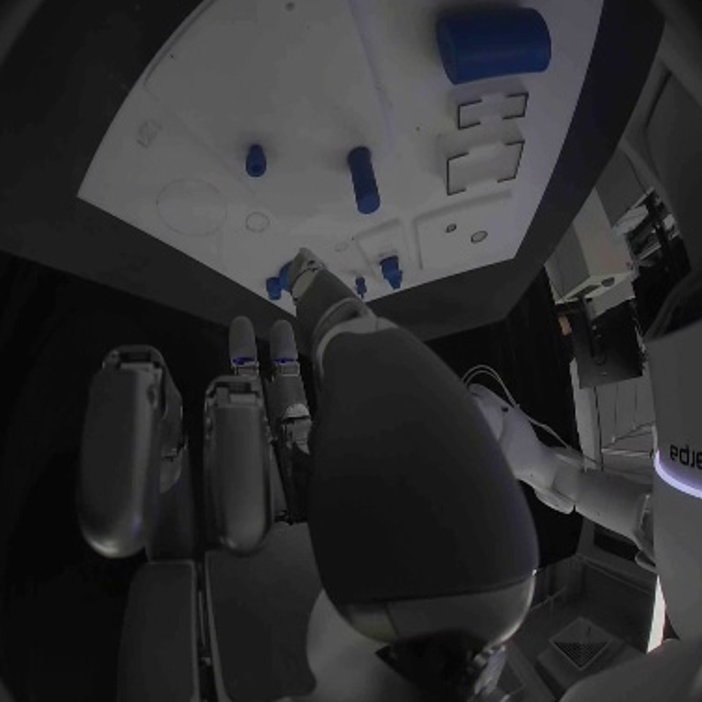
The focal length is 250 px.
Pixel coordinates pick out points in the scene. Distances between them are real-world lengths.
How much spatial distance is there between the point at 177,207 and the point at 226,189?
4.6 cm

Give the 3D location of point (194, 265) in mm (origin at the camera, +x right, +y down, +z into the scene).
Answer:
(-176, -81, 245)

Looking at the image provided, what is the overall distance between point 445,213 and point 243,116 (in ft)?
0.68

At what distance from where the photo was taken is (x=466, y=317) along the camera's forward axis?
627 mm

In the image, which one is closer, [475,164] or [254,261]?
[475,164]

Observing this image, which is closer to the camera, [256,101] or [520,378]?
[256,101]

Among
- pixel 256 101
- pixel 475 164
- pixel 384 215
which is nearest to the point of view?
pixel 256 101

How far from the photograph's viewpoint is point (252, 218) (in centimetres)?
21.0

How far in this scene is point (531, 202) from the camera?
0.793ft

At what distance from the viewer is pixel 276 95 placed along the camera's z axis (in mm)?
112

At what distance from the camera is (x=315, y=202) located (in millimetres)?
199

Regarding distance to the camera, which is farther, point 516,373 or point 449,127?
point 516,373

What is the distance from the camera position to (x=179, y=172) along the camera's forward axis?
0.14m

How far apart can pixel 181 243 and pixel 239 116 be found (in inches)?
5.44

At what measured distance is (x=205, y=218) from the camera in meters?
0.19

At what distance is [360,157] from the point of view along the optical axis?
15.7cm

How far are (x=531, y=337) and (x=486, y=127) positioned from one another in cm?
152.6

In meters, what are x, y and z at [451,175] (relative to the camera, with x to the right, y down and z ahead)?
(0.083, -0.115, 0.180)

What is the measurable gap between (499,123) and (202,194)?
9.21 inches

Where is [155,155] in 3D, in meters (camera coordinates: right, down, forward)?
(-0.132, -0.113, 0.122)

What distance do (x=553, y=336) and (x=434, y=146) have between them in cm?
157.5

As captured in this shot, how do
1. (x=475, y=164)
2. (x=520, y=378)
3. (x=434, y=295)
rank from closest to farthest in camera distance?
(x=475, y=164) < (x=434, y=295) < (x=520, y=378)

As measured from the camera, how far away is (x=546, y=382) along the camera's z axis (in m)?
1.22
